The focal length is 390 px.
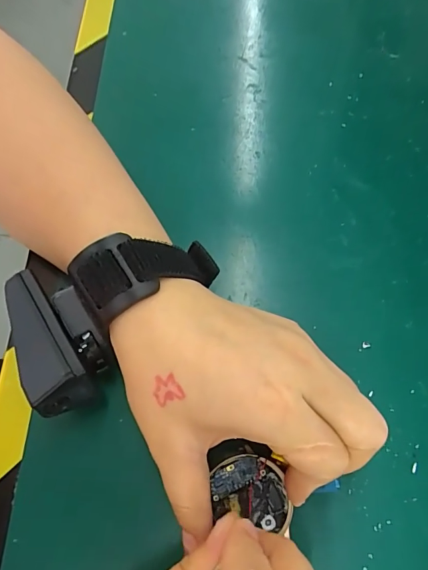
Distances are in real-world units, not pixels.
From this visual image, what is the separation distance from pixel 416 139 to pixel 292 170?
3.78 inches

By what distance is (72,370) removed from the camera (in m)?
0.18

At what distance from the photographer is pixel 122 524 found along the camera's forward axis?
0.665 feet

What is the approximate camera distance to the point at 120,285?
0.568 ft

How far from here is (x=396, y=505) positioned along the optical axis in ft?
0.58

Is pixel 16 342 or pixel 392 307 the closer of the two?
pixel 16 342

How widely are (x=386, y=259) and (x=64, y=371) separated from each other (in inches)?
7.47

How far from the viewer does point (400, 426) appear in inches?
7.59

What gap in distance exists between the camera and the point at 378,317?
21.8 centimetres

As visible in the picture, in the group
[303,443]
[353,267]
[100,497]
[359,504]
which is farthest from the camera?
[353,267]

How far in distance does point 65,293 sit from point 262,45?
249mm

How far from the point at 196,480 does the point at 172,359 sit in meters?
0.06

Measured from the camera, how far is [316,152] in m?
0.28

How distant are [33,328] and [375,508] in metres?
0.19

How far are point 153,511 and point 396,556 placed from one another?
128 mm

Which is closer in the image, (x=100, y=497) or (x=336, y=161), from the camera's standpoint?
(x=100, y=497)

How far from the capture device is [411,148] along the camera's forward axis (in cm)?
27.6

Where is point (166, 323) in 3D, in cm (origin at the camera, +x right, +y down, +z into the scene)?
(-1.9, 1.7, 16.6)

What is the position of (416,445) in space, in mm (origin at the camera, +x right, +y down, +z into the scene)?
(108, 85, 187)

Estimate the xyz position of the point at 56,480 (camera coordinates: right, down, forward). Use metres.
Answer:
(-0.081, 0.103, 0.204)

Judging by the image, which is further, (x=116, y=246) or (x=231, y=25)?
(x=231, y=25)

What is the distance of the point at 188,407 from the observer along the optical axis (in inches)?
6.04

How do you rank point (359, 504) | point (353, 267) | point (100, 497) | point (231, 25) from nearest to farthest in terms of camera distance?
point (359, 504) → point (100, 497) → point (353, 267) → point (231, 25)
